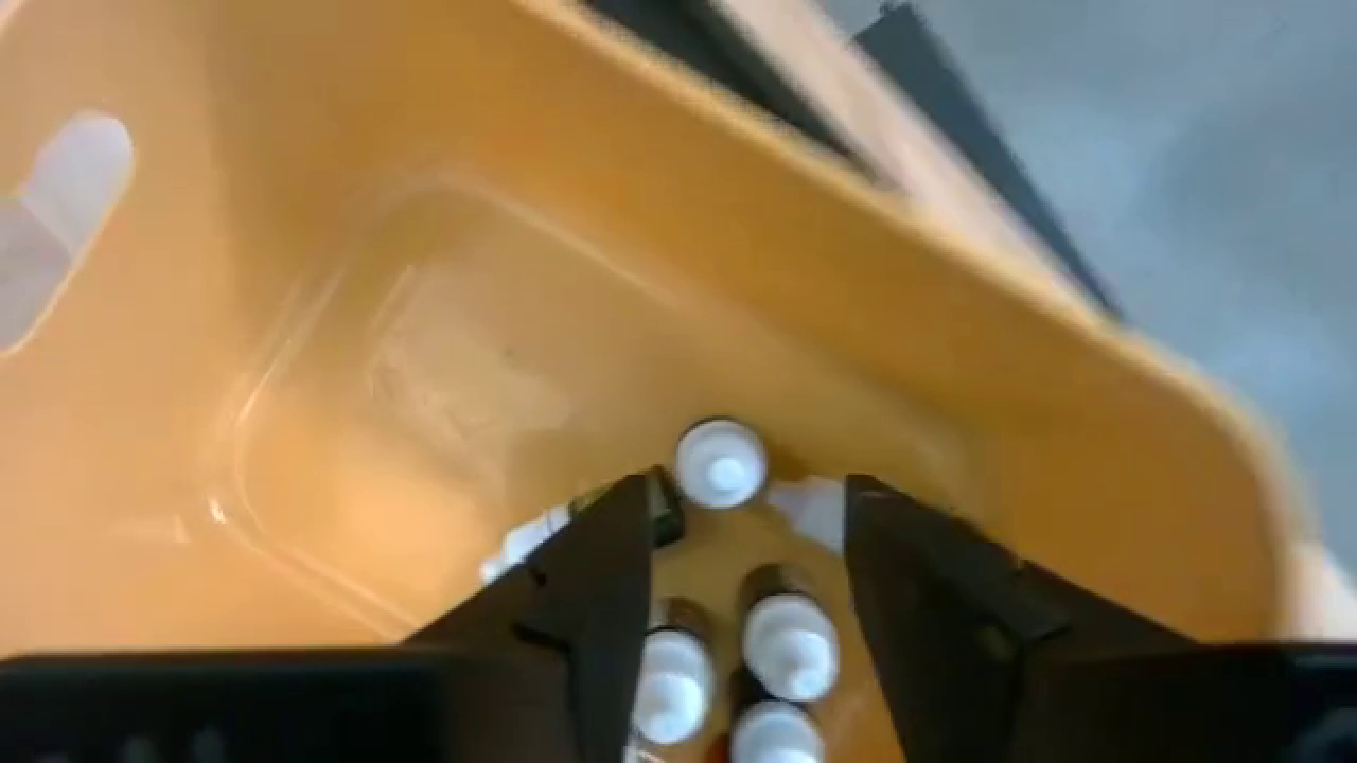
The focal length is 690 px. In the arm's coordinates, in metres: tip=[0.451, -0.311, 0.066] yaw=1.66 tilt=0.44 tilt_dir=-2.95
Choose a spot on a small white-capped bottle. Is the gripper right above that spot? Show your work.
Small white-capped bottle: at (724, 456)
Spot straight below the gripper: (750, 488)
Offset right in the image ~ -0.004 m
Offset up in the image ~ 0.006 m
Image right, in the arm's axes = (cos(yaw), sin(yaw)) = (cos(1.66), sin(1.66)) = (-0.089, 0.996)
Image up, in the arm's axes = (-sin(yaw), cos(yaw)) = (-0.996, -0.089)
Move = offset right * image right + offset up * image up = -0.004 * (-0.089, 0.996) + 0.006 * (-0.996, -0.089) = (-0.006, -0.005) m
Goal = tip + move = (0.451, -0.311) + (-0.006, -0.005) = (0.445, -0.316) m
Distance to move = sqrt((-0.006)**2 + (-0.005)**2) = 0.008 m
Lined up (within 0.02 m)? 0.008 < 0.02, so yes
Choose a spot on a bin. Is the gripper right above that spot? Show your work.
Bin: at (463, 255)
Spot straight below the gripper: (750, 488)
Offset right in the image ~ -0.069 m
Offset up in the image ~ 0.054 m
Image right, in the arm's axes = (cos(yaw), sin(yaw)) = (cos(1.66), sin(1.66)) = (-0.089, 0.996)
Image up, in the arm's axes = (-sin(yaw), cos(yaw)) = (-0.996, -0.089)
Move = offset right * image right + offset up * image up = -0.069 * (-0.089, 0.996) + 0.054 * (-0.996, -0.089) = (-0.048, -0.074) m
Goal = tip + move = (0.451, -0.311) + (-0.048, -0.074) = (0.403, -0.385) m
Distance to move = sqrt((-0.048)**2 + (-0.074)**2) = 0.088 m
Lined up (within 0.02 m)? 0.088 >= 0.02, so no
